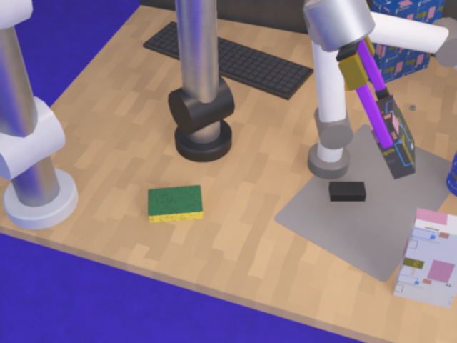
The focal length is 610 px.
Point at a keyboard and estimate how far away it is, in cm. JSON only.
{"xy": [241, 63], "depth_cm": 151.3}
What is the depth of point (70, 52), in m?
2.874
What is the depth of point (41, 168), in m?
1.111
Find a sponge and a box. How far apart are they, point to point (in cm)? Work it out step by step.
Sponge: at (175, 204), depth ≈ 117.3 cm
Box: at (347, 191), depth ≈ 119.2 cm
Difference in the image plane ≈ 33.7 cm
Depth difference = 119.2 − 117.3 = 1.9 cm
Total distance = √(difference in the image plane² + depth difference²) = √(33.7² + 1.9²) = 33.8 cm
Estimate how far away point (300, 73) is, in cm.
148.0
